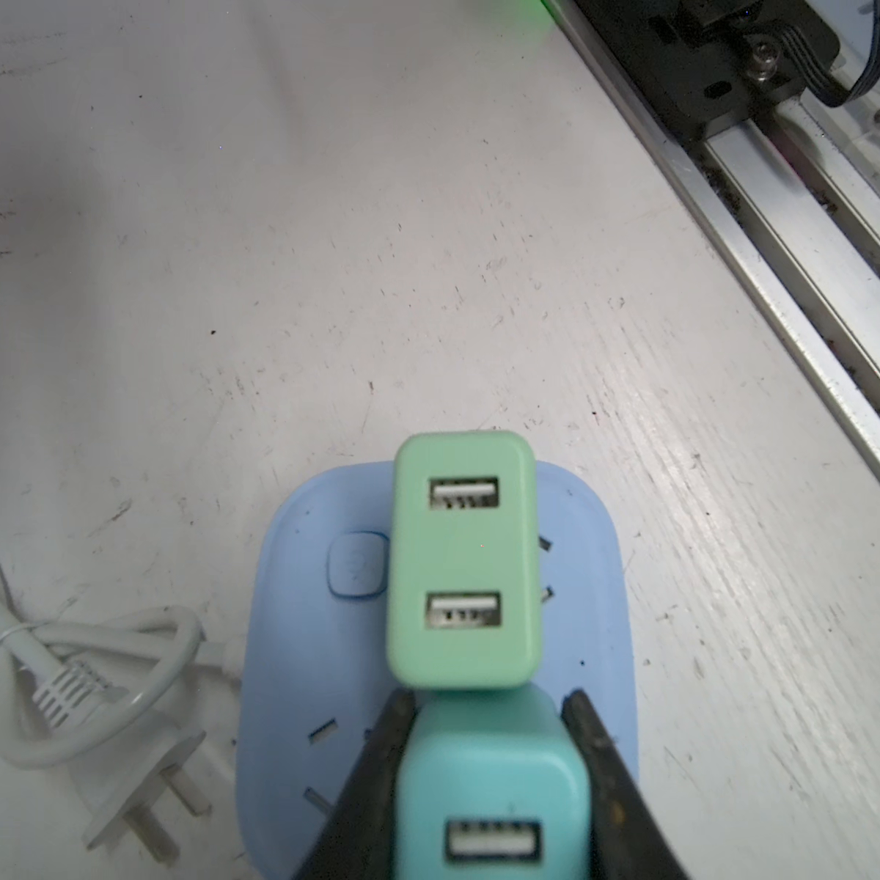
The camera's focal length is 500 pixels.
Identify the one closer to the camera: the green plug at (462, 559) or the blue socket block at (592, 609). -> The green plug is closer to the camera.
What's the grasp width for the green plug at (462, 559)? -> Roughly 2.5 cm.
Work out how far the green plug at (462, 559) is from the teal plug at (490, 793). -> Straight line: 3.1 cm.
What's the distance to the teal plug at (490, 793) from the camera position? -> 6.7 cm, roughly.
